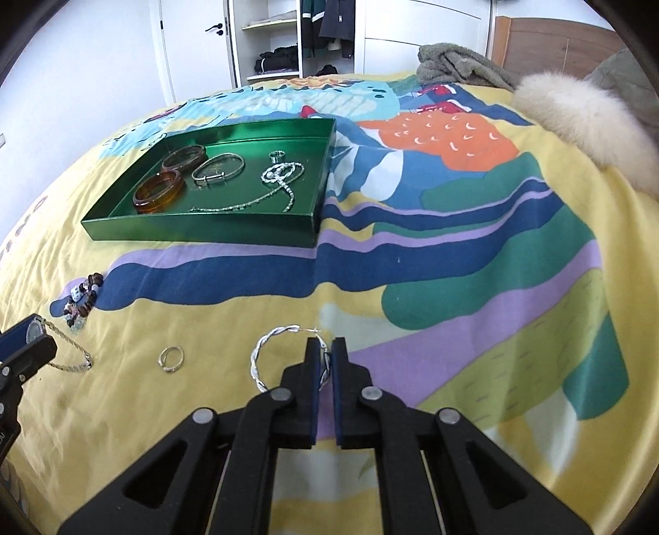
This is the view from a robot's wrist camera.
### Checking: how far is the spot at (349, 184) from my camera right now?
approx. 23.1 centimeters

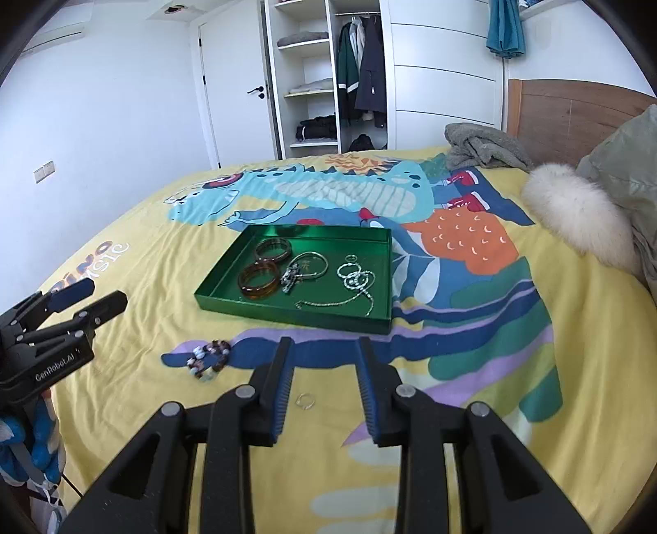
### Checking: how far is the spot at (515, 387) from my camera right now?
approx. 19.0 centimeters

